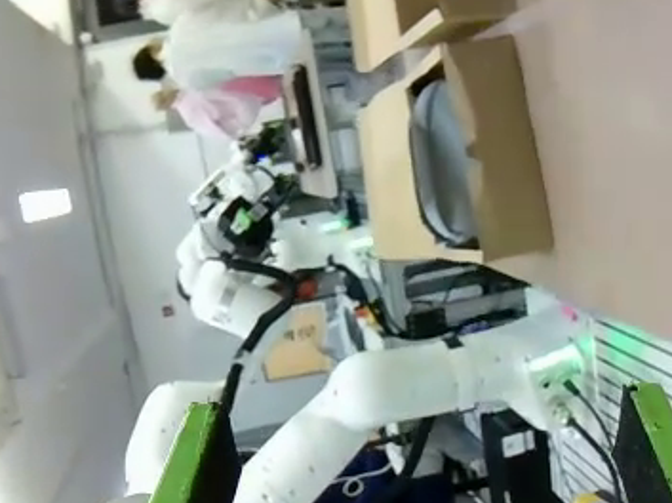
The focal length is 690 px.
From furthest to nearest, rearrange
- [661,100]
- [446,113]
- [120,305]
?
[120,305]
[446,113]
[661,100]

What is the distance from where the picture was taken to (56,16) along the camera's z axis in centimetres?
504.1

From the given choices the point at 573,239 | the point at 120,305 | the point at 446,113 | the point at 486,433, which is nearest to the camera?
the point at 573,239

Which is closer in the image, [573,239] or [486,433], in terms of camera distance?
[573,239]

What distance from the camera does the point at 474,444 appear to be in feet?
9.442

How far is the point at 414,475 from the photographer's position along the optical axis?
281.3 cm

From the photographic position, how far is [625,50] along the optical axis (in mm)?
516

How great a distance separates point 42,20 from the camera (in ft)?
16.512

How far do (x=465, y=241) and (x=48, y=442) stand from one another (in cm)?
341.3

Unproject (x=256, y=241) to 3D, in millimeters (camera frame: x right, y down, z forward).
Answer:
(-133, -17, 1146)

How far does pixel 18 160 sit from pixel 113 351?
1909 mm

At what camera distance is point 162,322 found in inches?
233.56

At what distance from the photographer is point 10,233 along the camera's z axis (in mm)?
3707

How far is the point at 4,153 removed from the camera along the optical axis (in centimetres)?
383.4

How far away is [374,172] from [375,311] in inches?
65.91

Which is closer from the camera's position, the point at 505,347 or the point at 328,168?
the point at 505,347

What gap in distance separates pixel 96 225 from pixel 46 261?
1462 mm

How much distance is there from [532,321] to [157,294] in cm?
522.0

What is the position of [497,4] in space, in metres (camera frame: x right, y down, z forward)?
(0.170, -0.262, 0.691)

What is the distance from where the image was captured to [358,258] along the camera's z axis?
8.284ft

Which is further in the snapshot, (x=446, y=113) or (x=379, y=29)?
(x=379, y=29)

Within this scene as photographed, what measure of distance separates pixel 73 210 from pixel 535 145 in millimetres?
4856

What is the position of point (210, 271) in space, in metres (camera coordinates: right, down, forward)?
(-0.217, 0.035, 1.182)
